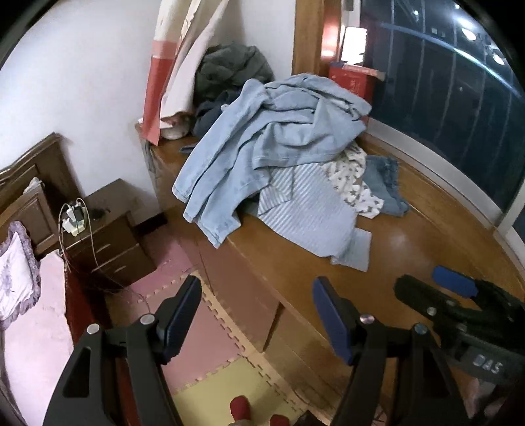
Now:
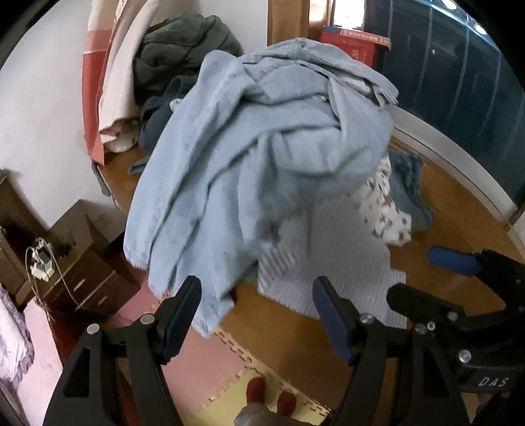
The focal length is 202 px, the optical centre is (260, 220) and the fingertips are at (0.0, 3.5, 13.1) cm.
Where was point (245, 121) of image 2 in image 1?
[262, 117]
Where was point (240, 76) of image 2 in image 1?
[262, 94]
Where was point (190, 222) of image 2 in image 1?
[224, 169]
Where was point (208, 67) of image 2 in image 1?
[246, 88]
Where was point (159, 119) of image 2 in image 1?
[211, 116]
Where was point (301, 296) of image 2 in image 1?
[286, 225]
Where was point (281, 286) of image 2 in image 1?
[273, 215]
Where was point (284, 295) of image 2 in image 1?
[275, 222]
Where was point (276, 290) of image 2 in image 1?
[270, 217]
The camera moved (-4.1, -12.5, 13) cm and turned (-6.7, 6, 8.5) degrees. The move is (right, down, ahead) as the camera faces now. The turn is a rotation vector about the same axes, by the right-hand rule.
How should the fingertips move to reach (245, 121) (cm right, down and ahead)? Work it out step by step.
Match in image 1: (262, 117)
Lens distortion: too large to triangulate
Estimated depth ~ 18.6 cm
Right of the camera ~ -1.5 cm
Down from the camera ~ -10.0 cm
From the fingertips = (right, down, depth) - fingertips = (-1.5, -10.0, 18.6) - (0.0, 3.5, 13.1) = (-1.5, -13.5, 5.5) cm
Between the fingers? no
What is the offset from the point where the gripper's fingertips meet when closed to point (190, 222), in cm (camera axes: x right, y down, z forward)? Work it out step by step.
Match in image 1: (224, 169)
Lens distortion: small
With the camera's turn undone = (224, 169) rotated by (6.7, -6, -8.5) degrees = (190, 149)
Disparity in y = 149 - 222 = -73 px
Pixels from centre = 149 - 220 = -71 px
Depth = (focal length * move down - pixels from centre * move ahead) / disparity = (202 * (-12.5) - (-71) * 13) / (-73) = (-2525 - (-923)) / (-73) = -1602 / (-73) = 21.9 cm
Right of the camera ~ -7.9 cm
Down from the camera ~ 0.2 cm
From the fingertips = (right, down, depth) - fingertips = (-7.9, 0.2, 21.9) - (0.0, 3.5, 13.1) = (-7.9, -3.3, 8.8) cm
Between the fingers? no
